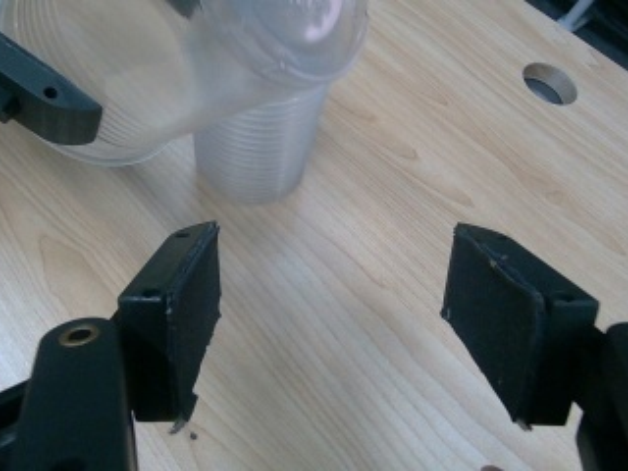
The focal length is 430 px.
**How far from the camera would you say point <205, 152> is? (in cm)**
Looks like 24 centimeters.

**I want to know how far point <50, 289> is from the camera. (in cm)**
Approximately 22 centimeters.

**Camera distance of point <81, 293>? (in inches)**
Approximately 9 inches.

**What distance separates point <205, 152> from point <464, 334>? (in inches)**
Close to 7 inches.

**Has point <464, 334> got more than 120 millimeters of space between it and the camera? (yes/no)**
no

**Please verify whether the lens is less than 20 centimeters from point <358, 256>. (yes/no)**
no

